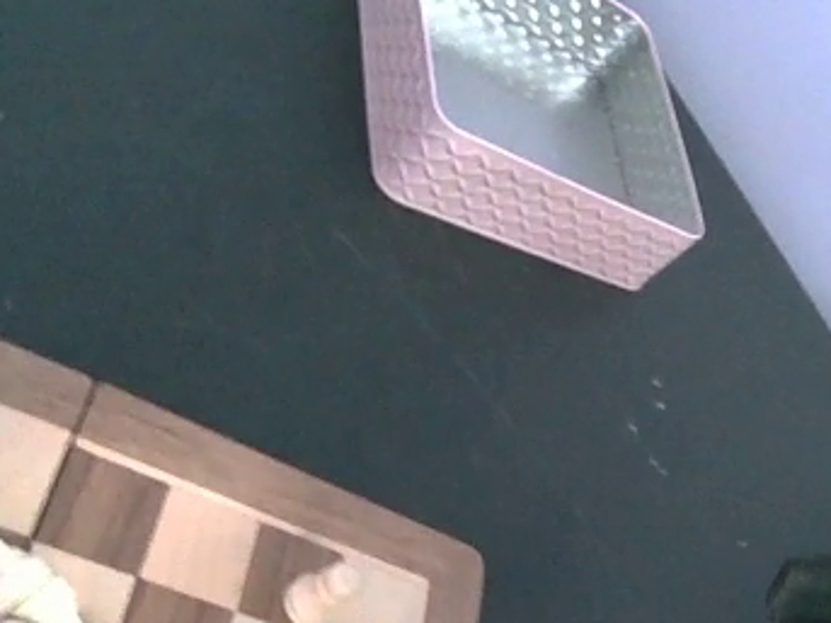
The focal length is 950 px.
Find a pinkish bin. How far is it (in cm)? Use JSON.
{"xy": [524, 90], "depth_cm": 54.9}
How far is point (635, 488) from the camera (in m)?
0.458
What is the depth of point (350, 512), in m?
0.318
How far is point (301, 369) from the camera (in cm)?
36.1
